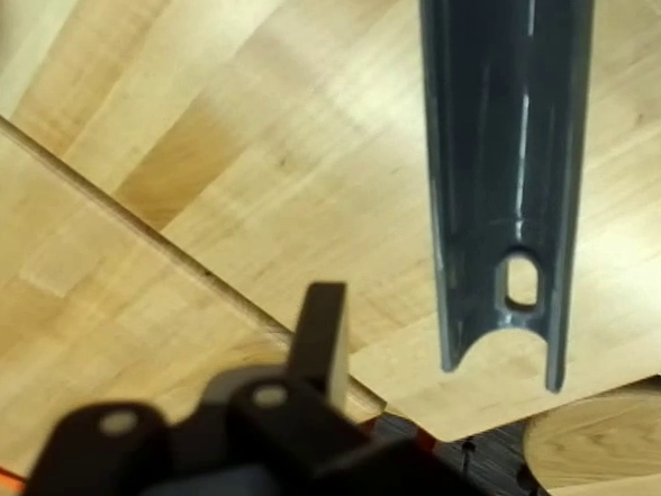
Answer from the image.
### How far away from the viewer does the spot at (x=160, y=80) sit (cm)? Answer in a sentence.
The spot at (x=160, y=80) lies at roughly 31.0 cm from the camera.

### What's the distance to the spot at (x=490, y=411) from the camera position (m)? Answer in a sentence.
From the viewpoint of this photo, the spot at (x=490, y=411) is 0.388 m away.

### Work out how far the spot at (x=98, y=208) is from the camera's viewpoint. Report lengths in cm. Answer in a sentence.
The z-distance from the camera to the spot at (x=98, y=208) is 39.0 cm.

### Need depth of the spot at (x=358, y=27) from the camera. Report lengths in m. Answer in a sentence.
Relative to the camera, the spot at (x=358, y=27) sits at a depth of 0.257 m.

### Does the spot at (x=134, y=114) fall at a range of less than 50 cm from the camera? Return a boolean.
True

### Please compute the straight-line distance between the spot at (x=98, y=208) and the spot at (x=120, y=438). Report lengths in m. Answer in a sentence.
Taking depth into account, the spot at (x=98, y=208) and the spot at (x=120, y=438) are 0.298 m apart.

